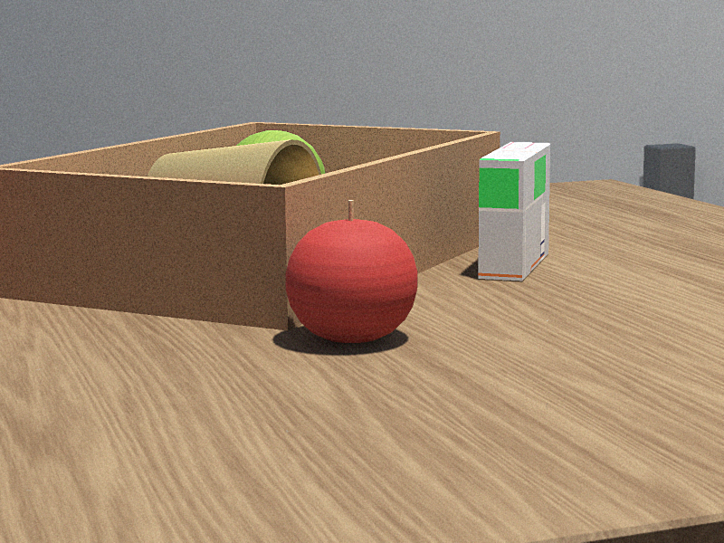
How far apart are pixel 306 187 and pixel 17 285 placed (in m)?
0.190

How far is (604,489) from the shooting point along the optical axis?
0.496 m

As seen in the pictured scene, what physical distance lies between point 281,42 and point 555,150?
3.245ft

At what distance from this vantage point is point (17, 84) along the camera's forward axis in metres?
5.075

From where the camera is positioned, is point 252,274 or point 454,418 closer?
point 454,418

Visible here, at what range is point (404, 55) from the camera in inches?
165.64

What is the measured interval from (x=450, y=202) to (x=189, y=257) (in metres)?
0.221

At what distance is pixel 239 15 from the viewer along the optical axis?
4.503 metres

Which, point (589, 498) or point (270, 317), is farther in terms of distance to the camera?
point (270, 317)

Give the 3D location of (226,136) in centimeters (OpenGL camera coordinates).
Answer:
(-9.8, 9.8, -102.2)

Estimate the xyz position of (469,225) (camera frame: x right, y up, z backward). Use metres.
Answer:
(0.072, 0.031, -0.940)

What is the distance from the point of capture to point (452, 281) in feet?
2.785

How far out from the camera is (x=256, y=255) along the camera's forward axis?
0.730 m

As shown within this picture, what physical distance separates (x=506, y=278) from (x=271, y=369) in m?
0.233

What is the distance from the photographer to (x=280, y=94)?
447.2cm

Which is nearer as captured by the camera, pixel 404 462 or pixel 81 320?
pixel 404 462

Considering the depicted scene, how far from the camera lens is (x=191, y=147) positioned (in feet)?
3.222
